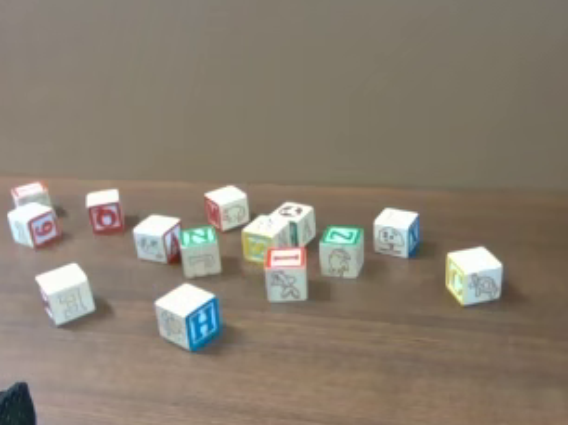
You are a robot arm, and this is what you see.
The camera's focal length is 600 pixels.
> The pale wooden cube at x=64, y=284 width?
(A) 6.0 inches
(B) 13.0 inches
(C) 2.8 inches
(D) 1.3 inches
D
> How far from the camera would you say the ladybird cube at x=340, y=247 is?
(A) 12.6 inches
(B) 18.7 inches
B
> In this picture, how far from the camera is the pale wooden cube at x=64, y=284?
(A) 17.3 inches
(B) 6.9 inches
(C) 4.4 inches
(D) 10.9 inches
A
